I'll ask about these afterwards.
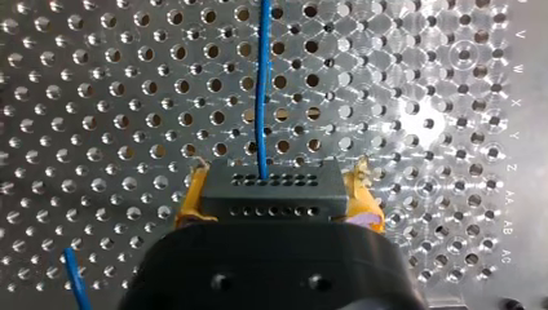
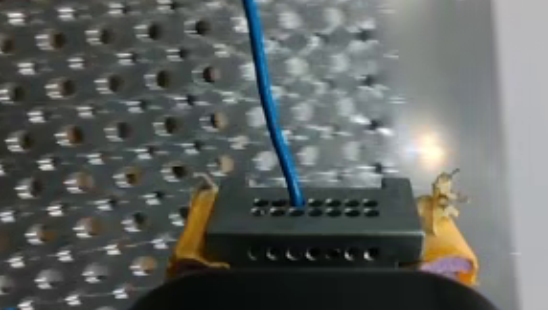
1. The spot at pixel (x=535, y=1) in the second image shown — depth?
approx. 27.5 cm
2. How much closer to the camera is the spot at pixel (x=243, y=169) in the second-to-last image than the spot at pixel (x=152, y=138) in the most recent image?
13.8 cm
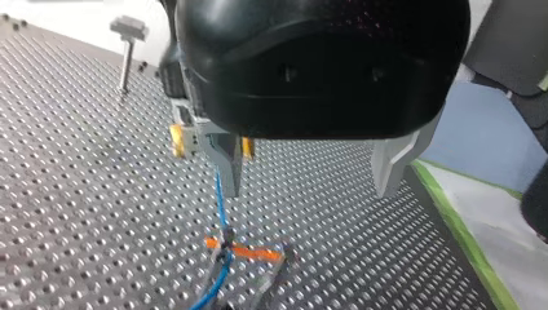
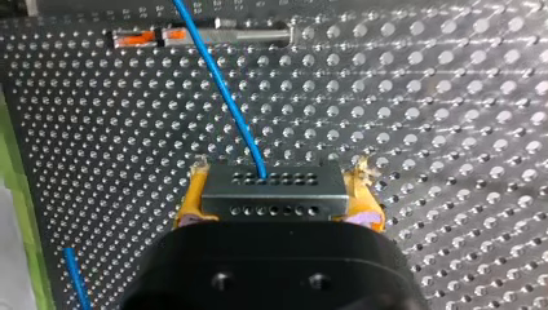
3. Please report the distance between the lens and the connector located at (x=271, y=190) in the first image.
approx. 11.2 cm
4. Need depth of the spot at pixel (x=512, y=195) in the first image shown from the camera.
approx. 25.3 cm
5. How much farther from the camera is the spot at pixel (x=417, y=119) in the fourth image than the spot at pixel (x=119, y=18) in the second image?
3.9 cm
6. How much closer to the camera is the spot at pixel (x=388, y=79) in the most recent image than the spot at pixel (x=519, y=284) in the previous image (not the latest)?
27.3 cm
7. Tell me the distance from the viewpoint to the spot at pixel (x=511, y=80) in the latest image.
approx. 26.2 cm
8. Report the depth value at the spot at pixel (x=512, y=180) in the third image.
approx. 94.3 cm
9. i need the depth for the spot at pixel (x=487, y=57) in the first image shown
approx. 24.0 cm
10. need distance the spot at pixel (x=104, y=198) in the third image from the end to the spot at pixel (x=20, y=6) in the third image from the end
approx. 8.8 cm
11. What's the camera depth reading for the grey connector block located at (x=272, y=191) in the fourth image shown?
approx. 11.7 cm
